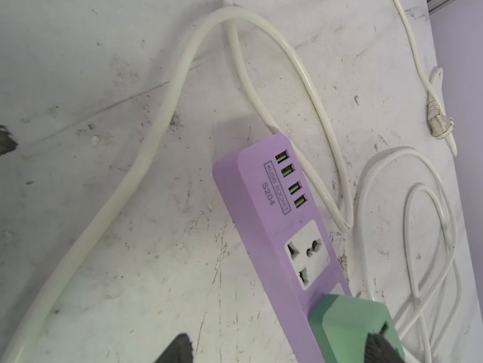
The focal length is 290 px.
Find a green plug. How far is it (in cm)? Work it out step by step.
Pixel: (346, 318)
Edges: (320, 347), (391, 317)
Apparent size = √((391 - 320)² + (347 - 317)²) = 77 px
Actual size ≈ 5.0 cm
Depth = focal length · actual size / apparent size = 290 · 5.0 / 77 = 18.8 cm
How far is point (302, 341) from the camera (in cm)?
20.2
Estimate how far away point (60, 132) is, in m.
0.141
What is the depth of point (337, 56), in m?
0.312
